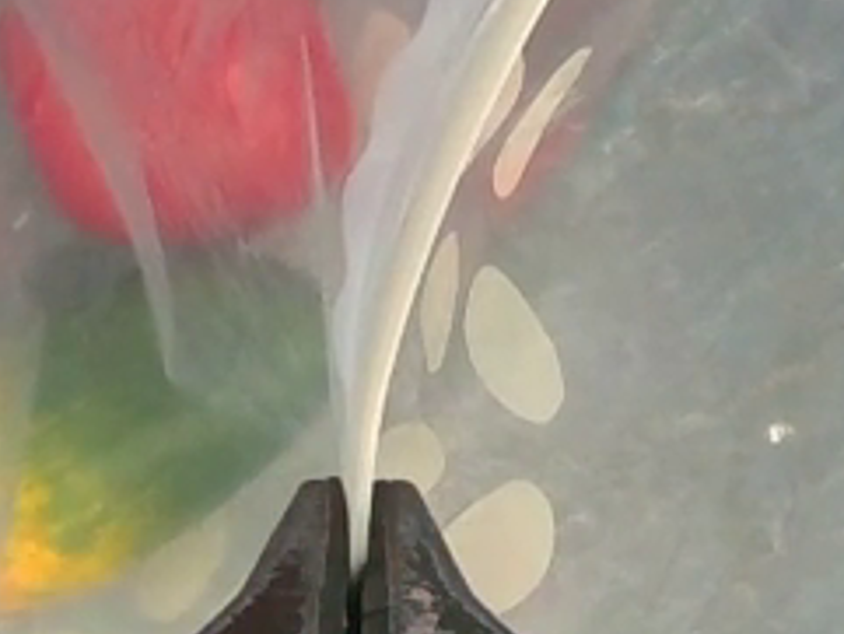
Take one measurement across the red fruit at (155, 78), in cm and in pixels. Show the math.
True size: about 7.9 cm
Opposite edges: (20, 123), (322, 23)
Size in the image = sqrt((322 - 20)^2 + (123 - 23)^2) = 318 px
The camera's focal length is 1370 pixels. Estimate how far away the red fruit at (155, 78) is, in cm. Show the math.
Depth = focal length * true size / size in the image = 1370 * 7.9 / 318 = 34.0 cm
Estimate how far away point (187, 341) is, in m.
0.33
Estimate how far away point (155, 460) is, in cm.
33.6
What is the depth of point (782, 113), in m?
0.39
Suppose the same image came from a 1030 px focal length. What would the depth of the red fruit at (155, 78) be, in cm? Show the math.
Depth = focal length * true size / size in the image = 1030 * 7.9 / 318 = 25.6 cm
